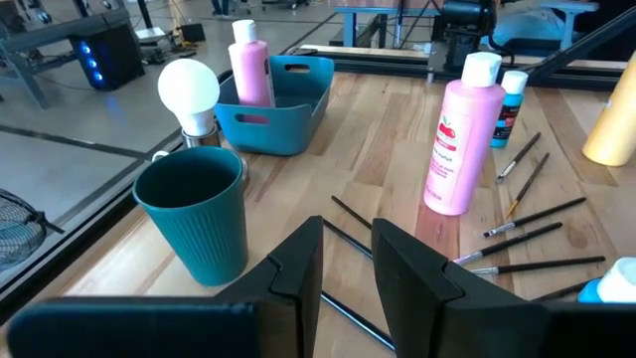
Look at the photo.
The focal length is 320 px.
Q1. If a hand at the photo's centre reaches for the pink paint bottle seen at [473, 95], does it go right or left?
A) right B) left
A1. A

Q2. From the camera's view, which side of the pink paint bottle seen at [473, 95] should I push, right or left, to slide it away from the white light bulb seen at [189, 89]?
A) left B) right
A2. A

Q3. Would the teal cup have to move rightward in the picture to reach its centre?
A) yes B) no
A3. A

